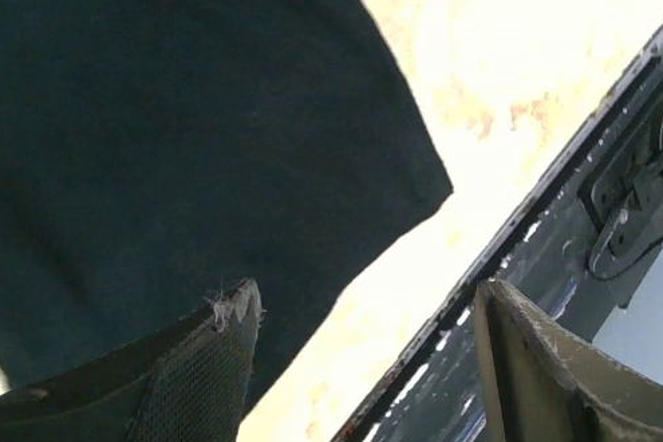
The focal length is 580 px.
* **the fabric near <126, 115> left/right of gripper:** Left.
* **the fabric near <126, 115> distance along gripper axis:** 3 inches.
